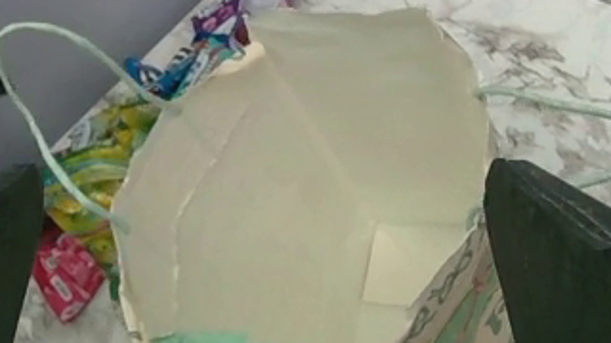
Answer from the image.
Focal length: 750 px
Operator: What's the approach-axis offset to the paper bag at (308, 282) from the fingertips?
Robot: 14.7cm
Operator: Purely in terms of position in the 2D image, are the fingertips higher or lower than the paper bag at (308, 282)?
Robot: higher
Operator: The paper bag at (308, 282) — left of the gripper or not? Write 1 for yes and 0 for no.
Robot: 0
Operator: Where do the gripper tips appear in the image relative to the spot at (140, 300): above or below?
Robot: above
